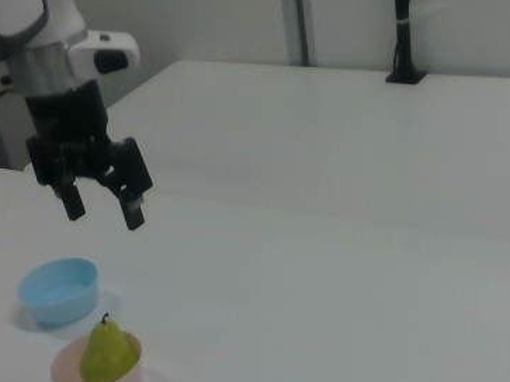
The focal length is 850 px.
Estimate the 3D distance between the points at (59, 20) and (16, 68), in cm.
6.5
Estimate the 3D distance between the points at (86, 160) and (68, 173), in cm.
6.0
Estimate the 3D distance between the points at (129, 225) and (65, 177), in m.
0.093
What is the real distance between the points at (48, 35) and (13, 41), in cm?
6.7
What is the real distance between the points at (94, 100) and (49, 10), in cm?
10.4
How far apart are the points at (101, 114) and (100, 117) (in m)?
0.004
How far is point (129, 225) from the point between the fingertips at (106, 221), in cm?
5.1
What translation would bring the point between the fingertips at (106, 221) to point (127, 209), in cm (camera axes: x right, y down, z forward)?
3.2, -1.0, -4.5
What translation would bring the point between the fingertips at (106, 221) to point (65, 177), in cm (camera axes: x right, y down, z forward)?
-4.1, -4.7, -2.2
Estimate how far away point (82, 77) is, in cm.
85.1
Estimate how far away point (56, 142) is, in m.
0.880
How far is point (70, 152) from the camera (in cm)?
91.6
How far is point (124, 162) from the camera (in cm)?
88.1
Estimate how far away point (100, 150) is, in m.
0.892
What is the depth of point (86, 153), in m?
0.904
